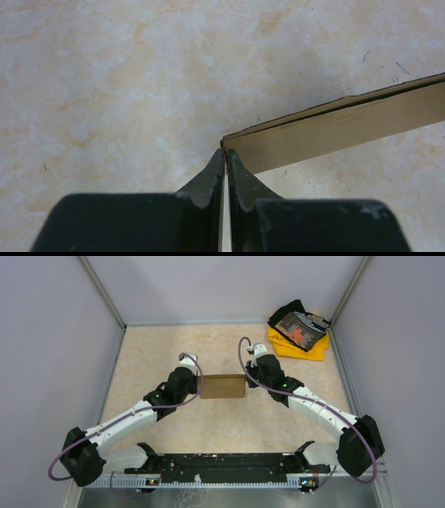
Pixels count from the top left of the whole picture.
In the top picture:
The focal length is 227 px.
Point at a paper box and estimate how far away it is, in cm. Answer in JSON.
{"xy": [341, 124], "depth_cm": 17.4}
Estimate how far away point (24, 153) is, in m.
0.298
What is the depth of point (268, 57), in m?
0.330
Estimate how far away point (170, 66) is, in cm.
32.6
